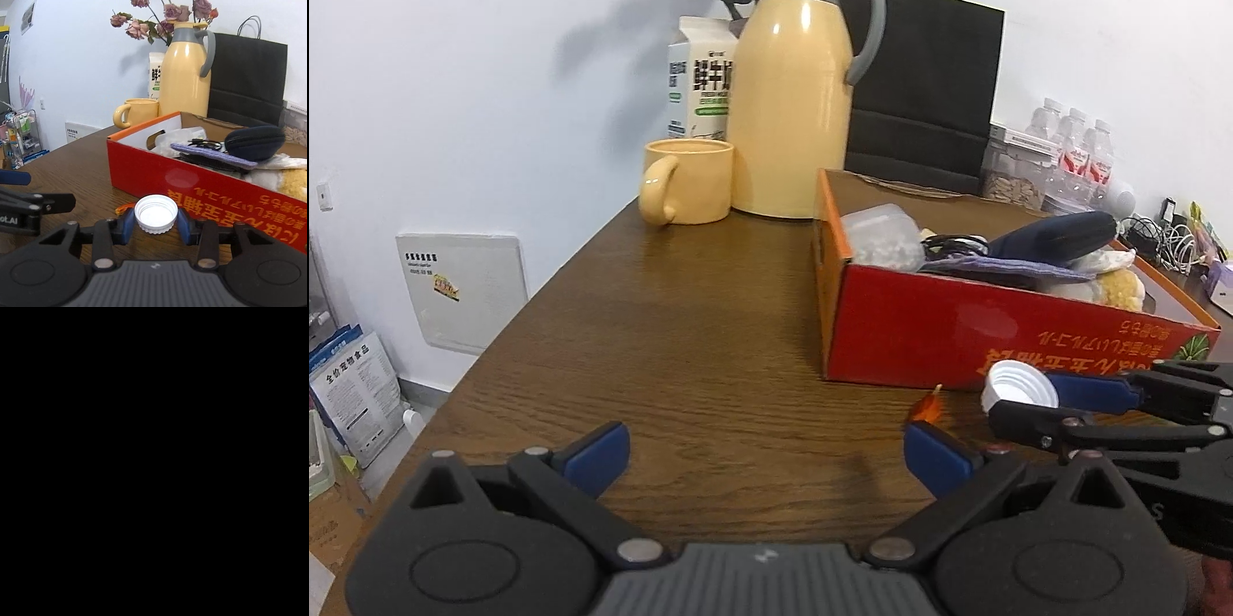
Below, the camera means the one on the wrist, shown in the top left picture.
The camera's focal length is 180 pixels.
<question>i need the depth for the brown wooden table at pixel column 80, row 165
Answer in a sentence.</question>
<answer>The z-distance from the camera to the brown wooden table at pixel column 80, row 165 is 29.4 cm.</answer>
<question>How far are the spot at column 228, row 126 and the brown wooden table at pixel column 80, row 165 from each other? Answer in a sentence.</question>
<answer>A straight line from the spot at column 228, row 126 to the brown wooden table at pixel column 80, row 165 would be 29.7 cm long.</answer>
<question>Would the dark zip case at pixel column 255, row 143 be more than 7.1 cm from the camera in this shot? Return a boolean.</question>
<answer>True</answer>
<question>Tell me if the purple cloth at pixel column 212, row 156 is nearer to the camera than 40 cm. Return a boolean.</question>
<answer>True</answer>
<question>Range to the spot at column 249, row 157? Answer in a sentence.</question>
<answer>In this image, the depth of the spot at column 249, row 157 is roughly 16.1 cm.</answer>
